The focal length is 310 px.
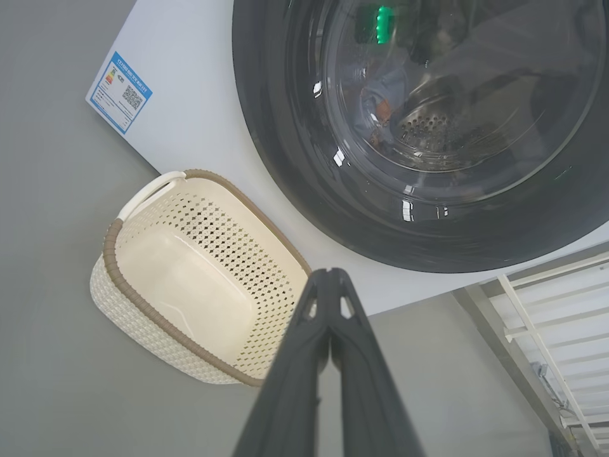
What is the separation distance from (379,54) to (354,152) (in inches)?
4.74

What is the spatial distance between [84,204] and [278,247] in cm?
27.3

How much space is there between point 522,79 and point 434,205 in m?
0.171

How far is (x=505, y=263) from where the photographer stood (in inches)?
14.45

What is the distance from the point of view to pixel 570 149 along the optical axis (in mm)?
295

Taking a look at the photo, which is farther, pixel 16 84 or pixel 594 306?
pixel 594 306

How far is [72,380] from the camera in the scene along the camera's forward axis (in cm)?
35.6

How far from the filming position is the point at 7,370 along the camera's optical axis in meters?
0.323

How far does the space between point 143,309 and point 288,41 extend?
30.7 centimetres

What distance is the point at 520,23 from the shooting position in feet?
0.876

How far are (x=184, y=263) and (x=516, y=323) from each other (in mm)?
1742

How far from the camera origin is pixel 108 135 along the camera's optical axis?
0.505 m

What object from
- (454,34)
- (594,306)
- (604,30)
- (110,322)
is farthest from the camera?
(594,306)

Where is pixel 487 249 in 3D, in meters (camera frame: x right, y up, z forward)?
(0.228, -0.027, 0.363)

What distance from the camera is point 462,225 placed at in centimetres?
37.0

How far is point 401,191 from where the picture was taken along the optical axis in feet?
1.340

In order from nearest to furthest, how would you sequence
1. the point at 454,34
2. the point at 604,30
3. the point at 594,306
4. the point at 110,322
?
the point at 604,30, the point at 454,34, the point at 110,322, the point at 594,306

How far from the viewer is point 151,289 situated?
18.47 inches

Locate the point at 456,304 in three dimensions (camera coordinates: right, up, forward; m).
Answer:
(0.700, -0.354, 1.363)

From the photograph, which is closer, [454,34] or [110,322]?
[454,34]

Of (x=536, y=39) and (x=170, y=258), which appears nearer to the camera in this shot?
(x=536, y=39)

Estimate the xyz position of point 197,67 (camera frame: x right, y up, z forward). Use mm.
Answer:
(-133, 201, 391)

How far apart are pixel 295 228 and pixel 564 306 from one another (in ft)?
5.064
